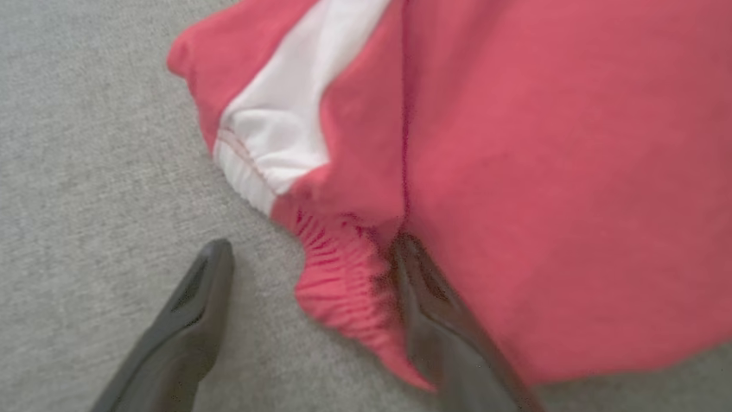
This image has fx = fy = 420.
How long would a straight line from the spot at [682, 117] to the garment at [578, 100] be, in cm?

1.6cm

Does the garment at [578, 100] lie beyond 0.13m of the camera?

nope

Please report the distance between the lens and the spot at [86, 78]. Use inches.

5.1in

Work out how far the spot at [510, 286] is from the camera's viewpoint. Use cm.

8.5cm

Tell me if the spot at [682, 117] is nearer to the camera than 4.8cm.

nope

